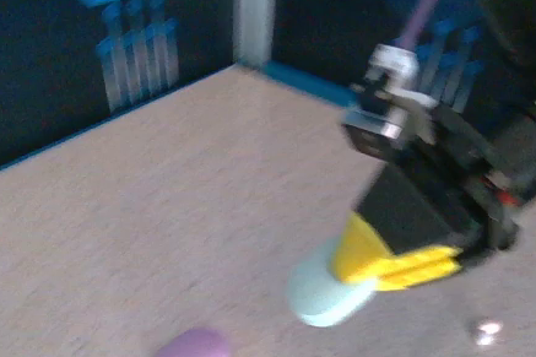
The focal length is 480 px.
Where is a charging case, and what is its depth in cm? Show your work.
Position in the image: (326, 293)
Opposite edges: (303, 260), (348, 316)
Size in the image = √((348 - 303)² + (316 - 260)²) = 72 px
Actual size ≈ 4.2 cm
Distance = focal length · actual size / size in the image = 480 · 4.2 / 72 = 28.0 cm
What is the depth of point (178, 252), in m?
0.465
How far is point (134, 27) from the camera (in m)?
0.634
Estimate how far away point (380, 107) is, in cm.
29.6
